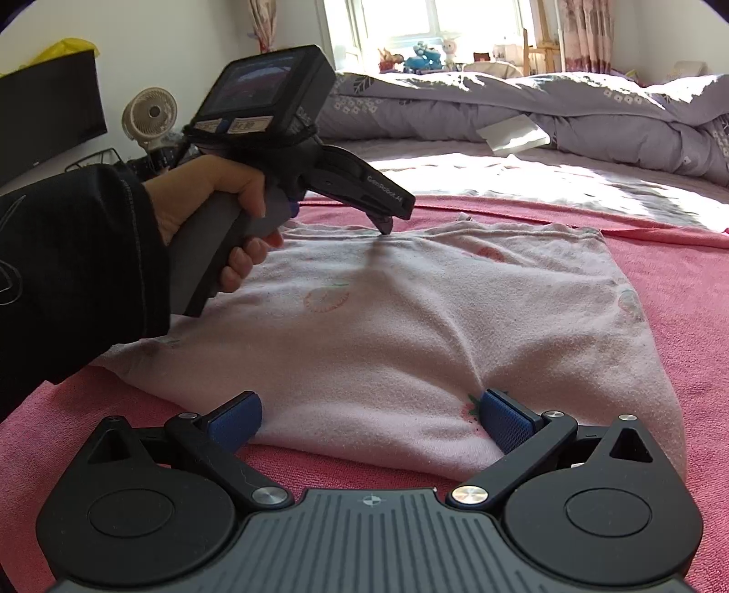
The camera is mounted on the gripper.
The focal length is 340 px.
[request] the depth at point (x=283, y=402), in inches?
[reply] 6.1 inches or so.
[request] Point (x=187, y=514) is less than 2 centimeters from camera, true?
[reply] nope
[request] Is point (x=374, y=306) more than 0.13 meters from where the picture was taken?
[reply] yep
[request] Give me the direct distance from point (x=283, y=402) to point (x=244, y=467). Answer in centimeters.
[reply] Best guess: 9.1 centimeters.
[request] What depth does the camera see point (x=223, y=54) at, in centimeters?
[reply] Approximately 183.6 centimeters.
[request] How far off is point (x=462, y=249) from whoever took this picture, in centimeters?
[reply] It's 26.1 centimeters away.
